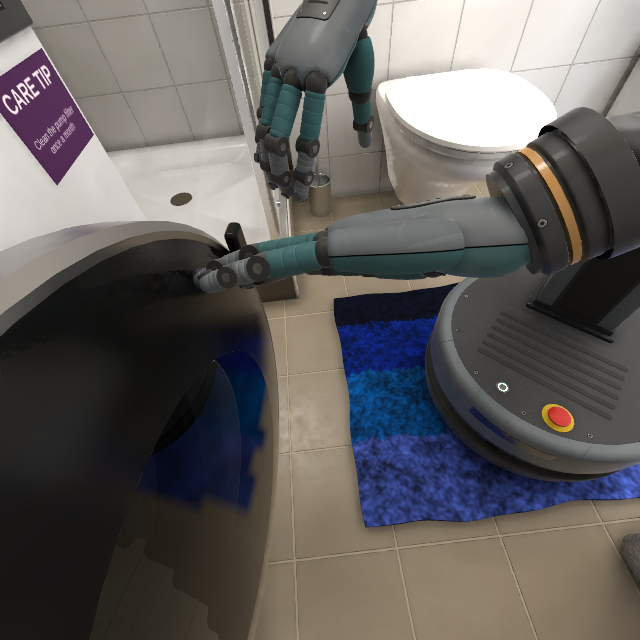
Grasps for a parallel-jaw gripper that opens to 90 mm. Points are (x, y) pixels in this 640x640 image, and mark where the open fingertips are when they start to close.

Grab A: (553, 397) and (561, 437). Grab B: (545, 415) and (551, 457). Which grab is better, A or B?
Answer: A

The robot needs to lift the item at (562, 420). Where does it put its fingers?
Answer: [[550, 401], [565, 433]]

